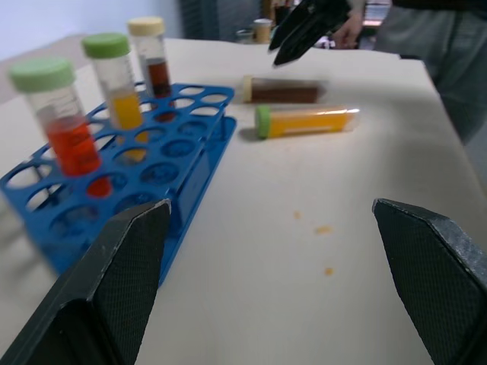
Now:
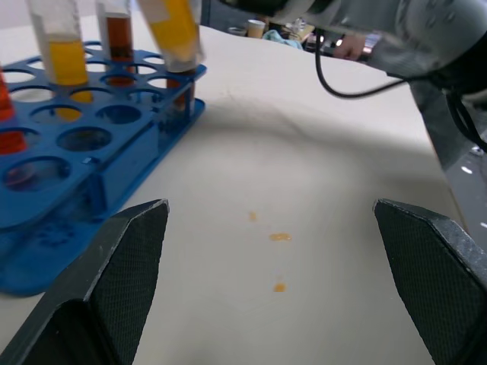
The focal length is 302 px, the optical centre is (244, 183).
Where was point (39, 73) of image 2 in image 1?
[107, 122]
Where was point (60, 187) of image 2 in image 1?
hidden
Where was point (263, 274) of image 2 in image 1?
[314, 262]
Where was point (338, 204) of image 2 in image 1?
[368, 195]
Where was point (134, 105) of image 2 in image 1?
[186, 137]
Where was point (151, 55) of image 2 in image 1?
[186, 86]
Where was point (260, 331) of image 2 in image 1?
[319, 305]
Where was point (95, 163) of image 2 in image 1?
[172, 192]
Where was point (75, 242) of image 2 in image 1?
[165, 254]
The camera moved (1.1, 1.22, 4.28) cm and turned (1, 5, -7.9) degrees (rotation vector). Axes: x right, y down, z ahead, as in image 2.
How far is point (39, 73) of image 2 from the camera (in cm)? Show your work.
Match in image 1: (107, 122)
Lens distortion: small
Corrected for the turn = (107, 122) rotated by (-1, -5, 7.9) degrees = (84, 104)
Shift in x = 84 - 39 = 45 px
Pixels from centre = 84 - 244 = -160 px
Depth = (focal length · move right - pixels from centre · move ahead) / shift = (302 · 1.1 - (-160) · 4.28) / 45 = (332.2 - (-684.8)) / 45 = 1017 / 45 = 22.6 cm
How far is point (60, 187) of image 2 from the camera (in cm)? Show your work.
Match in image 1: hidden, so can't triangulate
Depth ≈ 13.4 cm
